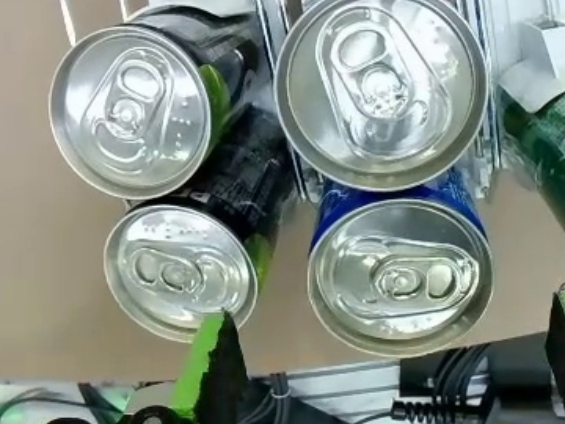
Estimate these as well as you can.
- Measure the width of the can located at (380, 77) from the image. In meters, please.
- roughly 0.051 m
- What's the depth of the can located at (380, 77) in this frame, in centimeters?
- roughly 13.3 cm
